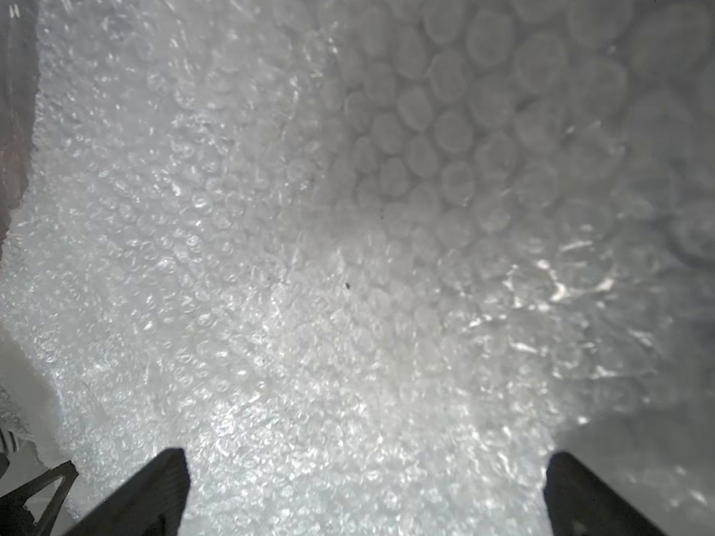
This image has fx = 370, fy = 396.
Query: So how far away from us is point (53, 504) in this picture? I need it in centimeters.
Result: Around 38.9 centimetres.
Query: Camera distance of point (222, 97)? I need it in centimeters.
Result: The camera is 13.2 centimetres from point (222, 97).
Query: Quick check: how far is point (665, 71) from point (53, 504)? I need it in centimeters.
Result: roughly 55.1 centimetres
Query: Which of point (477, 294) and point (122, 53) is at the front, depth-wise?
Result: point (477, 294)
